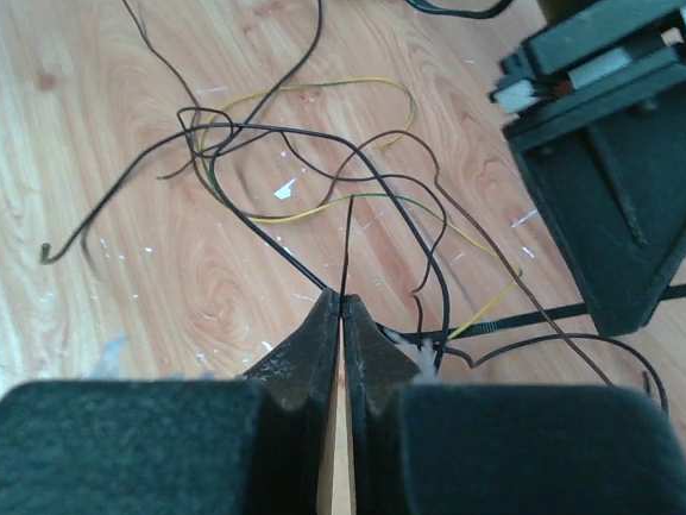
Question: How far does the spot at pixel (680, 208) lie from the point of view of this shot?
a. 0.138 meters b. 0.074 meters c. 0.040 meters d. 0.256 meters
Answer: a

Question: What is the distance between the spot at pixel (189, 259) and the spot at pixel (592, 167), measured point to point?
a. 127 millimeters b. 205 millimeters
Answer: b

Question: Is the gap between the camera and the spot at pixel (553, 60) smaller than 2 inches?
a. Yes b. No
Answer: b

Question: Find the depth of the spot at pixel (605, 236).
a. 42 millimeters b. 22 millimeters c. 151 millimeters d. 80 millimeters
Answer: c

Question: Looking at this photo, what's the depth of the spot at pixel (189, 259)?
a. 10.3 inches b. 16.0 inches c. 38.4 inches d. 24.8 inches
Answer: a

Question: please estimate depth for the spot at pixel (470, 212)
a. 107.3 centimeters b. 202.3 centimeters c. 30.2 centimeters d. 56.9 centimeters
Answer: c

